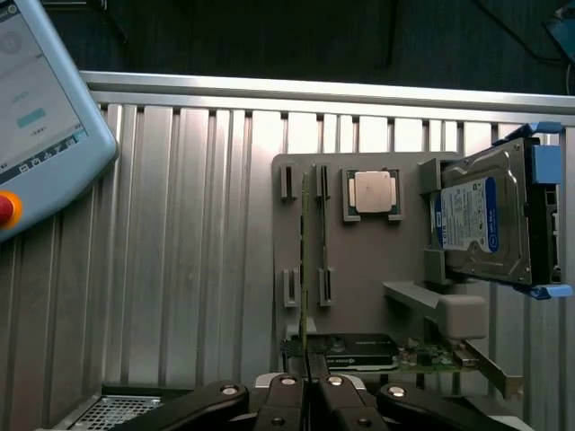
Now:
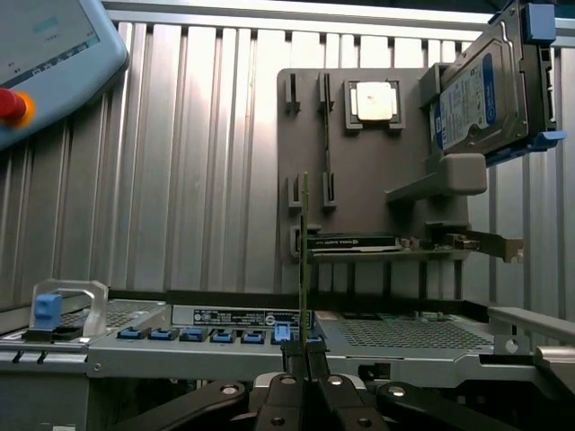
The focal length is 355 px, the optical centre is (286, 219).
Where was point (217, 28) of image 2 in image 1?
[211, 109]
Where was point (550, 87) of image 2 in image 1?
[555, 231]
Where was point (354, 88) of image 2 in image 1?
[352, 178]
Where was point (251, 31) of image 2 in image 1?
[245, 112]
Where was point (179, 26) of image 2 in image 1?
[170, 108]
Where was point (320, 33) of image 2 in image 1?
[317, 114]
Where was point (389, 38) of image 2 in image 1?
[389, 118]
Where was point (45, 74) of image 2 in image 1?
[33, 172]
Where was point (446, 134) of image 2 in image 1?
[447, 234]
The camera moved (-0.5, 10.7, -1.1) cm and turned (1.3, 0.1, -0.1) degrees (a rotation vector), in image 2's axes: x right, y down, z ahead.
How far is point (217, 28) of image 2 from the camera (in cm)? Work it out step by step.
Match in image 1: (211, 109)
Lens distortion: small
Corrected for the turn = (211, 109) rotated by (-1.3, -0.1, 0.1) degrees = (211, 118)
Disparity in y = 118 − 28 = 90 px
Pixels from centre = 118 − 219 = -101 px
Depth = (focal length × move down − pixels from centre × move ahead) / disparity = (355 × 10.7 − (-101) × (-1.1)) / 90 = (3798.5 − 111.1) / 90 = 3687.4 / 90 = 41.0 cm
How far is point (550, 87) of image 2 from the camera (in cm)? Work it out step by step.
Match in image 1: (555, 231)
Lens distortion: small
Corrected for the turn = (555, 231) rotated by (-1.3, -0.1, 0.1) degrees = (554, 240)
Disparity in y = 240 − 87 = 153 px
Pixels from centre = 240 − 219 = 21 px
Depth = (focal length × move down − pixels from centre × move ahead) / disparity = (355 × 10.7 − 21 × (-1.1)) / 153 = (3798.5 − (-23.1)) / 153 = 3821.6 / 153 = 25.0 cm
